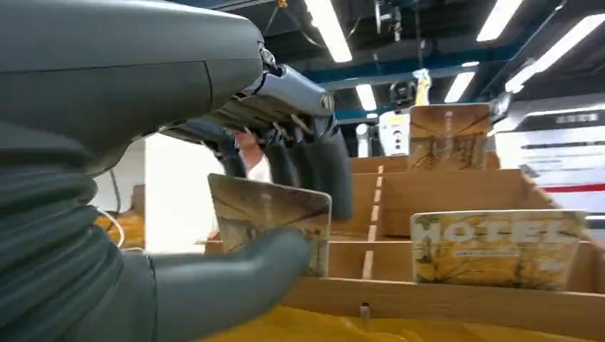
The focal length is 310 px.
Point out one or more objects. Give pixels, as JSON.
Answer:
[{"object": "card", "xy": [270, 214]}]

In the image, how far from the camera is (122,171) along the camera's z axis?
0.79 meters

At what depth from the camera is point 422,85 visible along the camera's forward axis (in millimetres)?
1995

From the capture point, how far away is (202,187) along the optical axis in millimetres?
690
